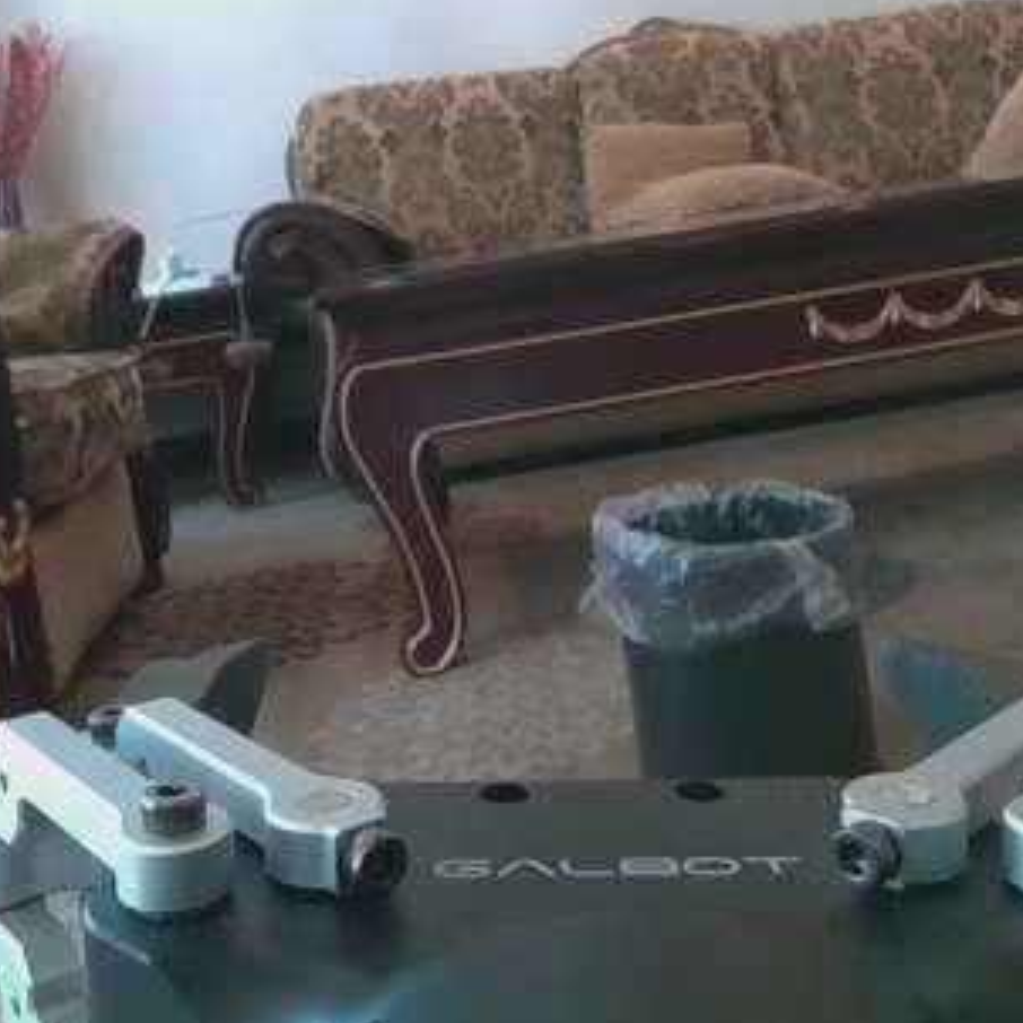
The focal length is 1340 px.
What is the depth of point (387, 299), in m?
1.61
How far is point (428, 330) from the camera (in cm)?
166.2
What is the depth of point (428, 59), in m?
3.73
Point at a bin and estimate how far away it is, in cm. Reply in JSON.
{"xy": [729, 618], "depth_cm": 109.4}
